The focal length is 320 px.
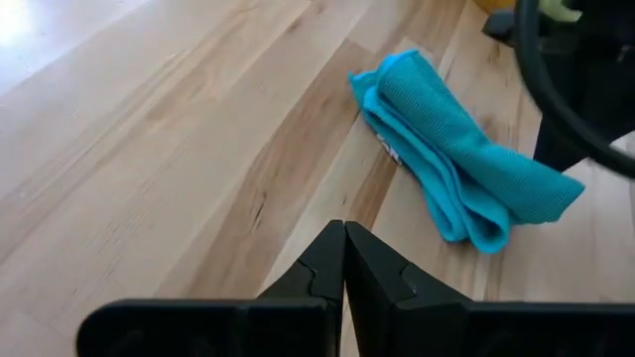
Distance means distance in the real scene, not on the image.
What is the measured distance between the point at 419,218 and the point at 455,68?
17.7 cm

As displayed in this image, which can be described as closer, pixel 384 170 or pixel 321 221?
pixel 321 221

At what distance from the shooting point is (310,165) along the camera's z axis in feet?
0.72

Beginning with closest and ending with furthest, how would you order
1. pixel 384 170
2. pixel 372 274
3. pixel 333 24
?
pixel 372 274
pixel 384 170
pixel 333 24

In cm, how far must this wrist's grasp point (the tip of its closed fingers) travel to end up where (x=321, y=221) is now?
9.5

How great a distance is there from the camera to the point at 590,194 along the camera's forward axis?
0.960 feet

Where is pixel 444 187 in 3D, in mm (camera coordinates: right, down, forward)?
(90, 5, 230)

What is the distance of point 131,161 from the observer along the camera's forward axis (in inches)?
7.27

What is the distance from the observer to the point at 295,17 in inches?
11.03

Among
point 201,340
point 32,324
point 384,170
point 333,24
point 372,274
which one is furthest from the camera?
point 333,24

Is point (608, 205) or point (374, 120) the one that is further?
point (608, 205)

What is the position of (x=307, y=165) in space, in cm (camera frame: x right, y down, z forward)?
(-0.8, -1.1, 21.8)

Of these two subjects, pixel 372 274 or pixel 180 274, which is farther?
pixel 180 274

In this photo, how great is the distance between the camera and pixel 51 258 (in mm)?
153

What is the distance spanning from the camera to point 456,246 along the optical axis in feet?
0.74

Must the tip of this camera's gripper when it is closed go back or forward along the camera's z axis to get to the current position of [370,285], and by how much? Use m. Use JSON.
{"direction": "back", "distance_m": 0.039}

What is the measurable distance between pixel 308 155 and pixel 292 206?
4.0cm

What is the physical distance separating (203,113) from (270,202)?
0.07m

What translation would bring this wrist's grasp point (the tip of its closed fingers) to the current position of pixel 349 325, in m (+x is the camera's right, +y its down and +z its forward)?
(0.007, 0.063, 0.072)

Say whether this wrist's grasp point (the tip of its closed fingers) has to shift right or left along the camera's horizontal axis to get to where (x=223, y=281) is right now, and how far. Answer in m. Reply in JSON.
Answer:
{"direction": "left", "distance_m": 0.061}

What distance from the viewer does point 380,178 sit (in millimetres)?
231

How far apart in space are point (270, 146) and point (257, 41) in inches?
3.84

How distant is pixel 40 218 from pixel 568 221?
1.204 feet

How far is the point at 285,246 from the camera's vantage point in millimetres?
190

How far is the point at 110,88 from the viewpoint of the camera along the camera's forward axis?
7.89 inches

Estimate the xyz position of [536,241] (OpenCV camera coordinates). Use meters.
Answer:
(0.170, 0.047, 0.249)

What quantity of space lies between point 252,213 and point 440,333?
161 mm
